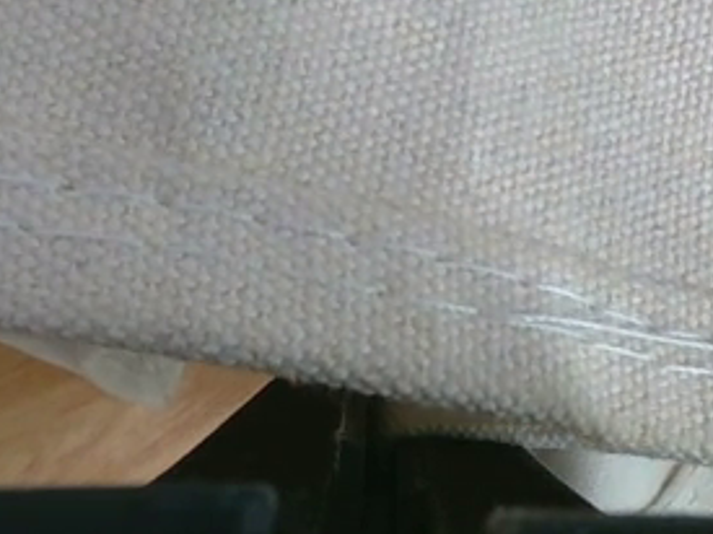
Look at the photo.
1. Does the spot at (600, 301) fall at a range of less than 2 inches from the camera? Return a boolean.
false
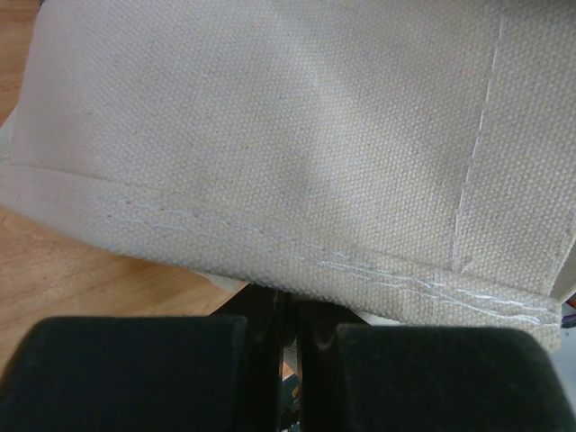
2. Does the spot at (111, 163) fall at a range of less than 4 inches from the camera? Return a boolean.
true
